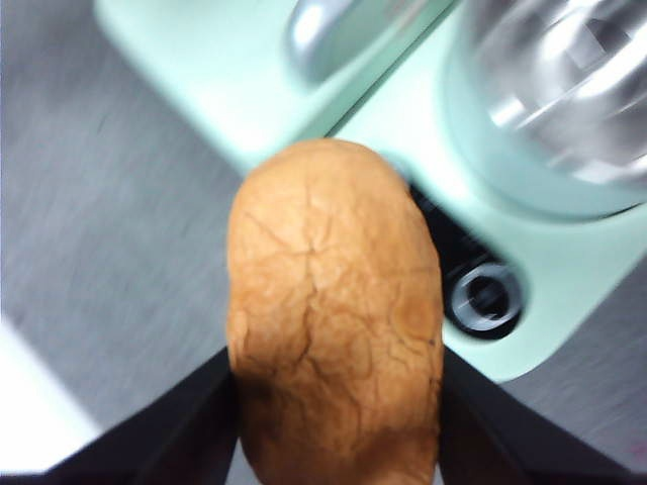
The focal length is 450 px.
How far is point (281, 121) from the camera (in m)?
0.256
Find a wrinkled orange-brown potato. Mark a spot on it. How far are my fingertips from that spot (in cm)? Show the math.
Where the fingertips would meet: at (335, 350), depth: about 12.3 cm
Wrinkled orange-brown potato: at (336, 317), depth: about 9.1 cm
Ahead = object depth - fingertip depth = 9.1 - 12.3 = -3.2 cm
Right of the fingertips: about 0.0 cm
Down from the fingertips: about -1.4 cm
Distance = sqrt(ahead^2 + right^2 + down^2) = sqrt((-3.2)^2 + 0.0^2 + (-1.4)^2) = 3.5 cm
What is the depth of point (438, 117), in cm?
27.1
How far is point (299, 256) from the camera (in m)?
0.094
